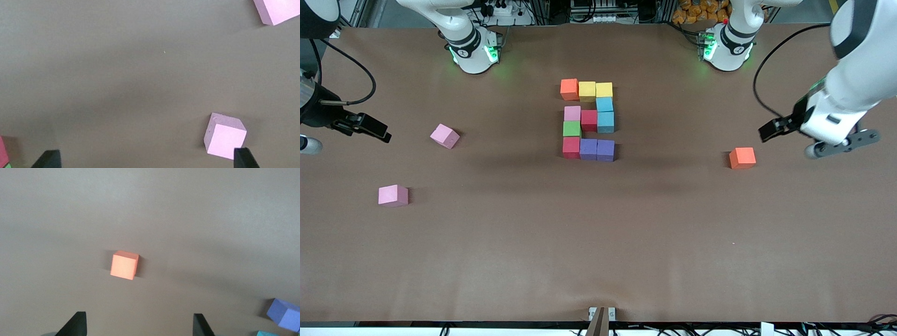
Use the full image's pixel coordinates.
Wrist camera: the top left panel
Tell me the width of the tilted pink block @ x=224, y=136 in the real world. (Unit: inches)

about 3.1 inches

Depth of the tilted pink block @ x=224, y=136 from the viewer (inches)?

about 21.3 inches

